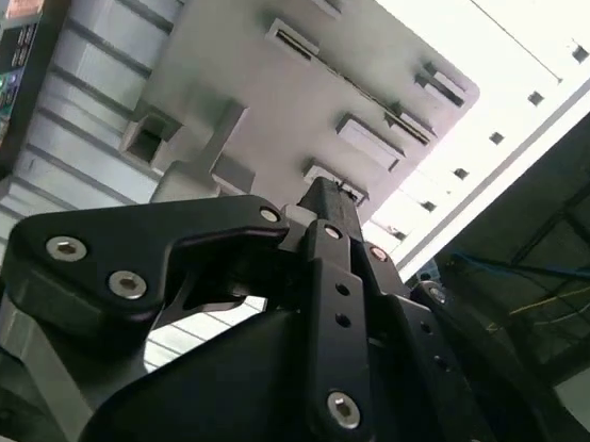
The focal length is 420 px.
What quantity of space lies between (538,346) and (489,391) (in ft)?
5.68

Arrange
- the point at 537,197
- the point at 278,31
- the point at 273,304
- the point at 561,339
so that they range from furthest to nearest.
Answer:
the point at 561,339 → the point at 537,197 → the point at 278,31 → the point at 273,304

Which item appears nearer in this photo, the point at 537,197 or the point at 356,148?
the point at 356,148

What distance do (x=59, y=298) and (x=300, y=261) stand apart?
5.7 cm

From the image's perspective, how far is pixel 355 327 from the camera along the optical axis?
0.271 ft

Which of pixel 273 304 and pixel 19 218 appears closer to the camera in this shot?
pixel 273 304

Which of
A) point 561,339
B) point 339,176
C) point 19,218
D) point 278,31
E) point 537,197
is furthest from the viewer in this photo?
point 561,339

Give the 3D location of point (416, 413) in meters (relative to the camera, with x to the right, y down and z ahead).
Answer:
(0.022, 0.034, 0.074)

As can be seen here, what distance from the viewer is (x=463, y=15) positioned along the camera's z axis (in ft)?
0.98

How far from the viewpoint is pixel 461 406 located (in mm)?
74

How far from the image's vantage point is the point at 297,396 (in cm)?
6.6

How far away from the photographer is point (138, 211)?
9.0 cm

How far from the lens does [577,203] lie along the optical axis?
1.23 m

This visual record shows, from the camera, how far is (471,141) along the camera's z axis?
34.8 cm

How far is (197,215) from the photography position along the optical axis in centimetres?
9.8

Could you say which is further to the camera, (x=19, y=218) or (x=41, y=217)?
(x=19, y=218)

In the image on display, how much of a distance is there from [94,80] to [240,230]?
300mm

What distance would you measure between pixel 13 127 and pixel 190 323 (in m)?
0.26

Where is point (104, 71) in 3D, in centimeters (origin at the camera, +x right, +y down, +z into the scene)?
(-15.0, -11.7, 33.3)

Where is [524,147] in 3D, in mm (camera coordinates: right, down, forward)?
(191, -61, 347)

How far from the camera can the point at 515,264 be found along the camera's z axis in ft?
4.38

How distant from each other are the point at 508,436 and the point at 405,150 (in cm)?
27.9

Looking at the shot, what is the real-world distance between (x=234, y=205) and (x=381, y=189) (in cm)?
27.2
